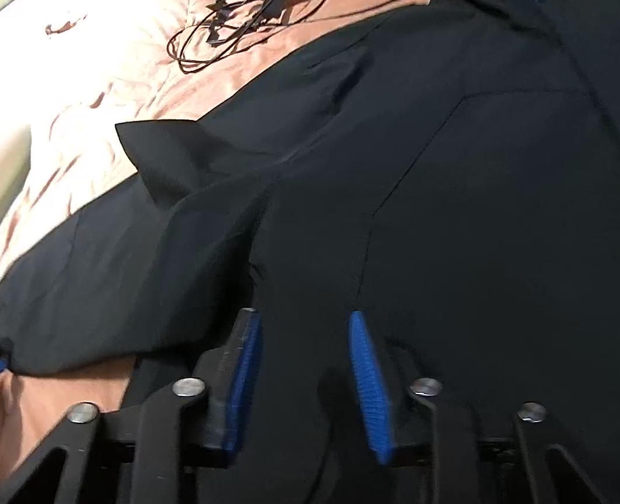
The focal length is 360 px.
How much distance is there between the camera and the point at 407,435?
0.220 ft

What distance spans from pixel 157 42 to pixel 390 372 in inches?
21.43

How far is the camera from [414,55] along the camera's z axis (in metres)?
0.184

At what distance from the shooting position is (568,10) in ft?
0.496

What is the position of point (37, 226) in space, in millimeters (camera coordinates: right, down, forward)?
(-353, -25, 368)

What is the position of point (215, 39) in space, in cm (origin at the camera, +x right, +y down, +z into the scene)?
(-11.8, -26.2, 37.9)

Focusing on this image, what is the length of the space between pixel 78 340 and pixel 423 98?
26.3 centimetres

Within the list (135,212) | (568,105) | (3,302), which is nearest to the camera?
(568,105)

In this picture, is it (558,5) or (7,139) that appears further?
(7,139)

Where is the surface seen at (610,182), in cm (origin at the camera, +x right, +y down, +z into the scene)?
(11.6, -2.4, 10.0)

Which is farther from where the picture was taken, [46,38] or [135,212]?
[46,38]

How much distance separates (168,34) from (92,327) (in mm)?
442

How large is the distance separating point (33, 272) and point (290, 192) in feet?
1.051

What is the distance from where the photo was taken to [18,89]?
0.548m

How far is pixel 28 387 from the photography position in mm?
217

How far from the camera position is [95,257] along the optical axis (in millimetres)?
253

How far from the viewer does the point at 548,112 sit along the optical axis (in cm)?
12.7

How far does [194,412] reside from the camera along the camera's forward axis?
0.071 metres

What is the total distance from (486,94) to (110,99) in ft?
1.589

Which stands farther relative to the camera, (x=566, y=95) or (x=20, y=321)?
(x=20, y=321)

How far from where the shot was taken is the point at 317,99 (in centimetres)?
20.5

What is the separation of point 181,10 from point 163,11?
1.43 inches

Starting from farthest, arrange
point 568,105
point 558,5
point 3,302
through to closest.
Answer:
point 3,302 → point 558,5 → point 568,105
